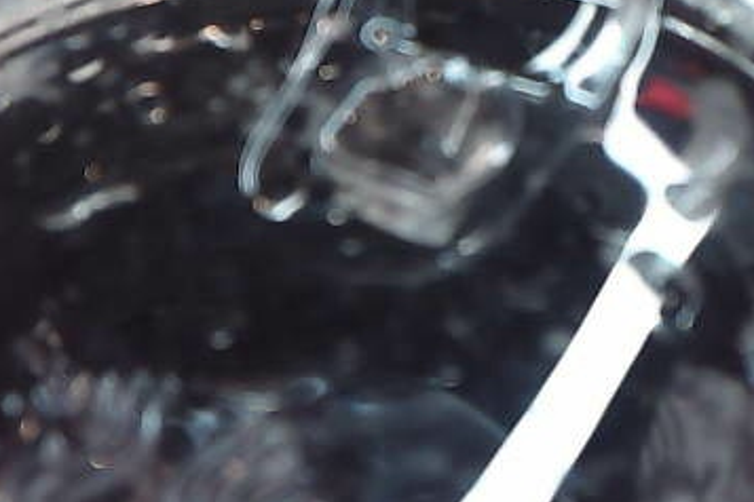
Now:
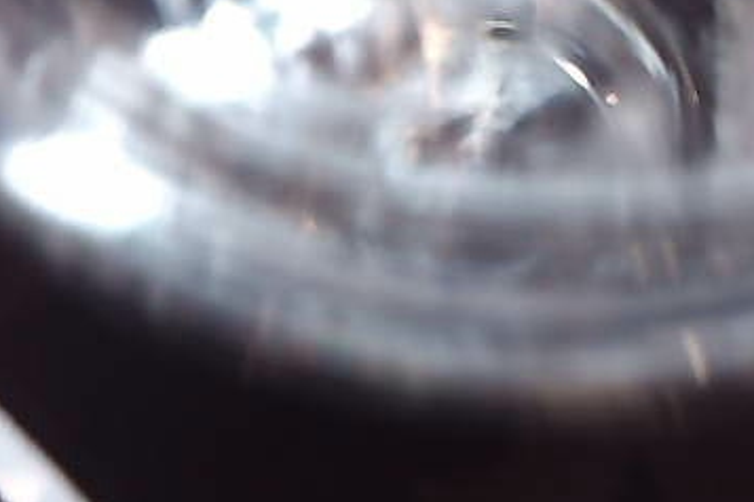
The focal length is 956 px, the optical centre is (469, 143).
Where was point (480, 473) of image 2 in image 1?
out of view
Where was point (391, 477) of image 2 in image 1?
out of view
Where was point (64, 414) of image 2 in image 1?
out of view
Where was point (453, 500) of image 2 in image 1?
out of view
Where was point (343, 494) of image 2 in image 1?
out of view
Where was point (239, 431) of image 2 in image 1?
out of view
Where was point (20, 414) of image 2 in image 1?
out of view
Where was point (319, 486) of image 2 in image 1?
out of view
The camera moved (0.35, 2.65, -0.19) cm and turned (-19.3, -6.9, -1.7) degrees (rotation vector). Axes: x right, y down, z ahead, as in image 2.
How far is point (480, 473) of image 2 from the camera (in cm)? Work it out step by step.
Same point in image 1: out of view, so can't triangulate
Estimated depth ≈ 14.9 cm
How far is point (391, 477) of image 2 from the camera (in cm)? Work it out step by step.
Same point in image 1: out of view, so can't triangulate
Estimated depth ≈ 14.8 cm
